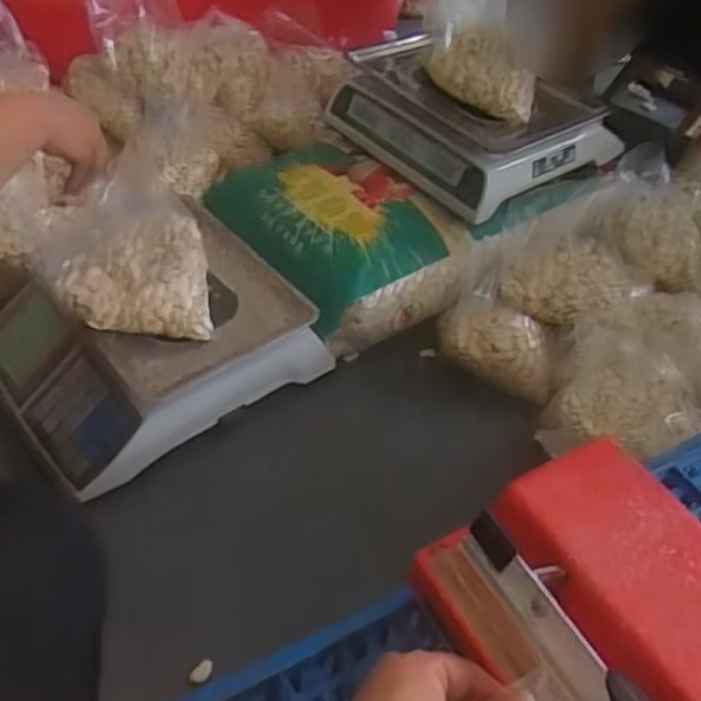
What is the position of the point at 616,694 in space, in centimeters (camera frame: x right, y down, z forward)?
(12.3, 15.9, 35.0)

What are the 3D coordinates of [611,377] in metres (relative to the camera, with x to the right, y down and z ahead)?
(0.313, 0.032, 0.903)

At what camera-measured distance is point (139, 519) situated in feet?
2.81

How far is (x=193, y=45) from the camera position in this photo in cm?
115.7

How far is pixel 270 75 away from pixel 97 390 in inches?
26.35

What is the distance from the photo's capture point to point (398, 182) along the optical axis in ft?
3.52

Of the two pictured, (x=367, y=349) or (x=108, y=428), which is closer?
(x=108, y=428)

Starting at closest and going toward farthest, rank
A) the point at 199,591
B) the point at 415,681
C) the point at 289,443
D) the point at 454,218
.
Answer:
1. the point at 415,681
2. the point at 199,591
3. the point at 289,443
4. the point at 454,218

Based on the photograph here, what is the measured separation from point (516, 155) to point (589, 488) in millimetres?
678

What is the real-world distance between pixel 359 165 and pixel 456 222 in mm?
177

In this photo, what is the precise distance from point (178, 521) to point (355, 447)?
9.06 inches

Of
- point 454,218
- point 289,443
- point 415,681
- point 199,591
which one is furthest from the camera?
point 454,218

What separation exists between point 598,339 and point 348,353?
32.1 centimetres

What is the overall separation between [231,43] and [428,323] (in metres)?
0.55

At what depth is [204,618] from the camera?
32.34 inches

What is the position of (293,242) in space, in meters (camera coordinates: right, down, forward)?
(-0.078, -0.148, 1.034)

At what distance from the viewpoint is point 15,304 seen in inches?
37.86

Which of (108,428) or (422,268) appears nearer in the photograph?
(108,428)

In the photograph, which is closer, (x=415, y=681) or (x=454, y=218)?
(x=415, y=681)

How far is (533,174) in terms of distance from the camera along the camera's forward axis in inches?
40.81

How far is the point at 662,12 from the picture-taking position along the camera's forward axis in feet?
4.62

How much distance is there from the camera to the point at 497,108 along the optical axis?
3.369 ft

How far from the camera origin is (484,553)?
0.41 metres
